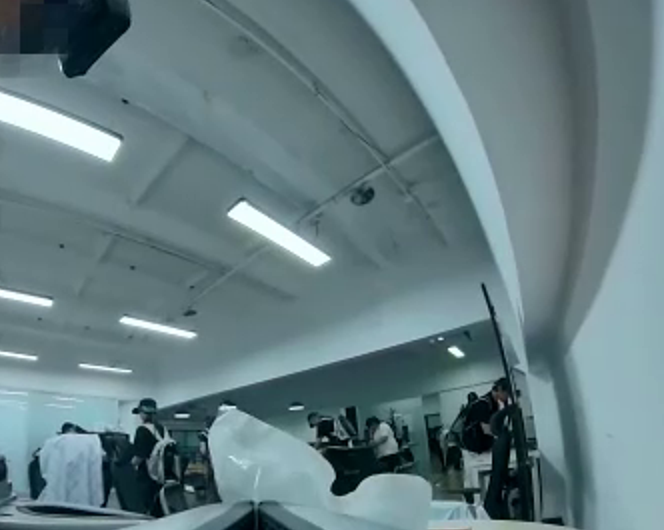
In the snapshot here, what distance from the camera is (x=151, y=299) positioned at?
445.0 centimetres

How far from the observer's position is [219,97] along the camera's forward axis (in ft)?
6.527

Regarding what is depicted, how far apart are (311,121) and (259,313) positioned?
3.567 metres

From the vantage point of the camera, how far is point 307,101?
2175 millimetres

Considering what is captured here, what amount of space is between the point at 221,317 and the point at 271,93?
424.9cm

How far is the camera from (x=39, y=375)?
375.2 cm

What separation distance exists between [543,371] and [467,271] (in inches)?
56.63

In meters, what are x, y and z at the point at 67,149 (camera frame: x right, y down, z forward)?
(-2.114, -1.144, 1.979)

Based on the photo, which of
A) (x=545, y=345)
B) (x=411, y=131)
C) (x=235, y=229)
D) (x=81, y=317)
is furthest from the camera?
(x=81, y=317)

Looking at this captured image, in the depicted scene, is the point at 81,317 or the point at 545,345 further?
the point at 81,317

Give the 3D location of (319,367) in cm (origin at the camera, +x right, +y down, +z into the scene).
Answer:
(-15.4, 142.6, 411.1)

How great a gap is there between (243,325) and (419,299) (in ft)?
10.240

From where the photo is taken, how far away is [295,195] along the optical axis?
2.865 m

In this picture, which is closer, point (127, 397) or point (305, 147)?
point (305, 147)

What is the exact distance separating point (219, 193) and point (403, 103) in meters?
1.777

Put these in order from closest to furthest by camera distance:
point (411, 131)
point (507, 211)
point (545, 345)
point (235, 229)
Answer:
1. point (507, 211)
2. point (545, 345)
3. point (411, 131)
4. point (235, 229)

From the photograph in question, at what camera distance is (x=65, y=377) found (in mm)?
4035

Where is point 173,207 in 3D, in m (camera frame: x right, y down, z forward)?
(-1.570, -0.660, 2.858)

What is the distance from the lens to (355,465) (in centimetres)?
160.0

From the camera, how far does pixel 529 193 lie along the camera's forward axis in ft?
1.946

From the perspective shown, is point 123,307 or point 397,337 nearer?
point 397,337

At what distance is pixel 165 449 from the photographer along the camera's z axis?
78.15 inches

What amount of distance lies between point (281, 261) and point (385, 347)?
5.650 ft
